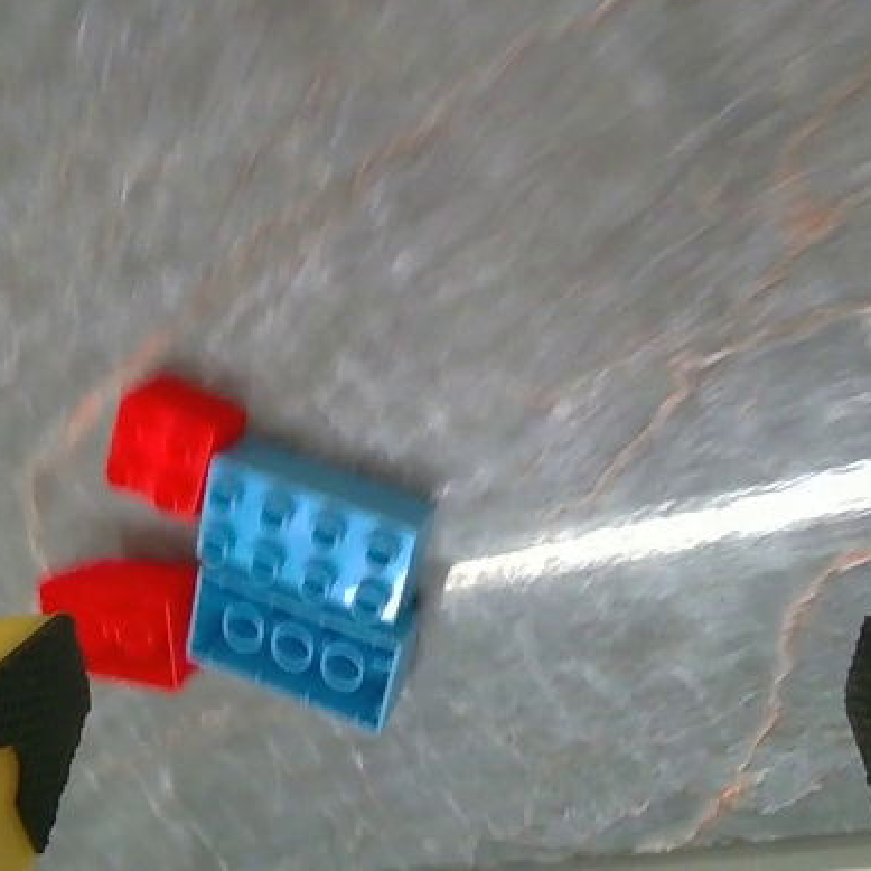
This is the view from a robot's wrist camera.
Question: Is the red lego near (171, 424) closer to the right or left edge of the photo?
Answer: left

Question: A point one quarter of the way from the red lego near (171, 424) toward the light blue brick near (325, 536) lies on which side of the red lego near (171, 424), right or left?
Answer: right

